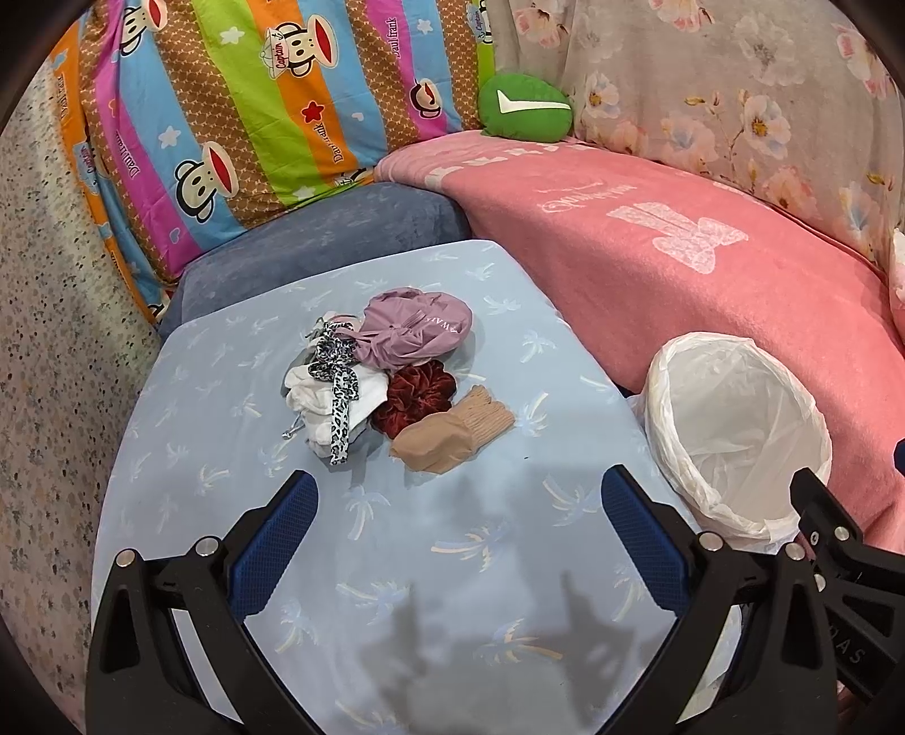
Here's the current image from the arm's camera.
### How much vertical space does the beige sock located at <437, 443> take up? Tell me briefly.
It's 45 mm tall.

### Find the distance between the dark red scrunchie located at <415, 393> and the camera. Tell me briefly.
Around 306 mm.

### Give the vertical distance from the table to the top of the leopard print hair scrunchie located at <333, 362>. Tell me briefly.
Its top is 73 mm up.

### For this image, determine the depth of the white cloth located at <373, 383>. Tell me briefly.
The white cloth located at <373, 383> sits about 293 mm away.

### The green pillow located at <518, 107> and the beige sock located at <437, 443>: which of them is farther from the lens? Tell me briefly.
I think the green pillow.

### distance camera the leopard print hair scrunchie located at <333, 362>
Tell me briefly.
That's 282 mm.

